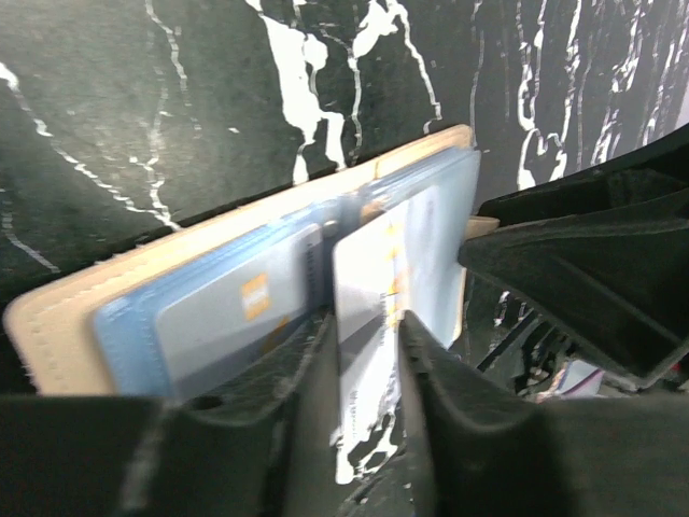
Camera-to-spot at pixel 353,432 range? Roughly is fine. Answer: 19 cm
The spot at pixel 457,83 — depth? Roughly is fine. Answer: 17 cm
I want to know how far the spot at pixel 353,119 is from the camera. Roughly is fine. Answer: 14 cm
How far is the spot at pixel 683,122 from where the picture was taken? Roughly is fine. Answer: 51 cm
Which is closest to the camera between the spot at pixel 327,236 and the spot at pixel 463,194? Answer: The spot at pixel 327,236
